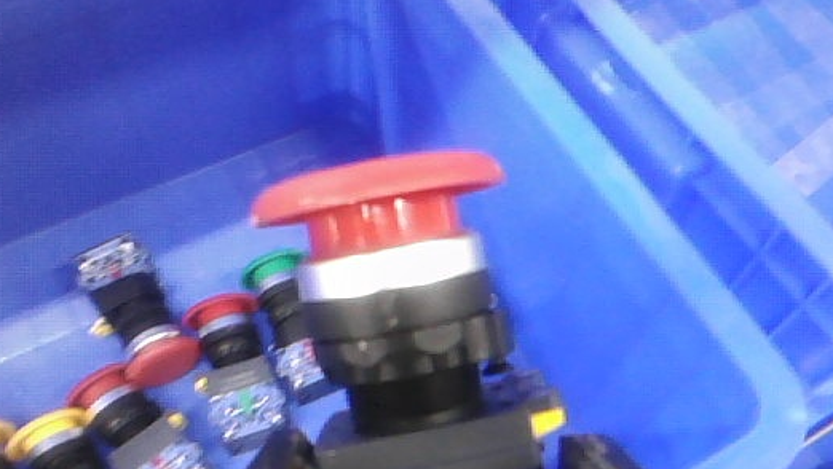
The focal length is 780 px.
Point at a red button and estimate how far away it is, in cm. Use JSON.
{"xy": [385, 201], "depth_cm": 10.4}
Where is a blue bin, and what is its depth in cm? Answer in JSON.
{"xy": [109, 98], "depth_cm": 39.3}
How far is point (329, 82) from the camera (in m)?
0.47
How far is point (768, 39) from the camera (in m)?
0.57
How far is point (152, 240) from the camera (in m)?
0.45
